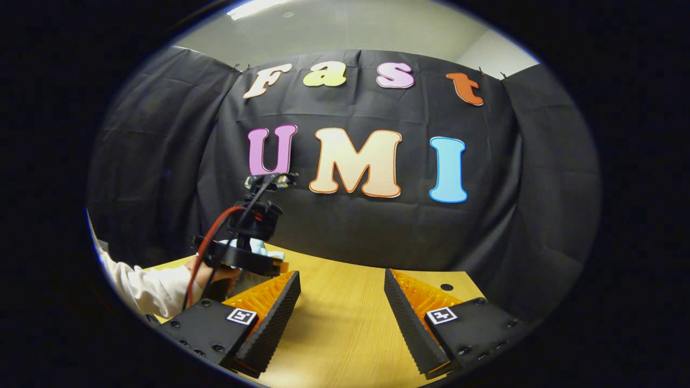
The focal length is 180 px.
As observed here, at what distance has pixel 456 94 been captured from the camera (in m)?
0.589

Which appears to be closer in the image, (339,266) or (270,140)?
(339,266)

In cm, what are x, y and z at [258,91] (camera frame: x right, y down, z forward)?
(-57.4, -80.2, 82.1)

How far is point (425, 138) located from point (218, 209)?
113.5 cm

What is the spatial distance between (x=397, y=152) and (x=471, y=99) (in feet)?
1.856

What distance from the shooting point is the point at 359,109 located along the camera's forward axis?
2.366 feet

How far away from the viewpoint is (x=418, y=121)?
637mm

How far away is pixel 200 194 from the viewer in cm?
78.0

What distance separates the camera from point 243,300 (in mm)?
80

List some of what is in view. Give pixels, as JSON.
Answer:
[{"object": "white sleeve", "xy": [148, 285]}]

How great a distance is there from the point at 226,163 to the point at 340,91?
774 mm

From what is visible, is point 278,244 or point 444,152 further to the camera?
point 278,244

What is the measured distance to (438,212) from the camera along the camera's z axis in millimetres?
590

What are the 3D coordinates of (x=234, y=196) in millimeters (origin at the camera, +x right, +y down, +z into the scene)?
(-597, -12, 793)

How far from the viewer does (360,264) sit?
689 millimetres

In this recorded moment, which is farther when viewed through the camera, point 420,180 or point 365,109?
point 365,109

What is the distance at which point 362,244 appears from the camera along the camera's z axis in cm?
67.7

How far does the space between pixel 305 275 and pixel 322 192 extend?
1.237 ft
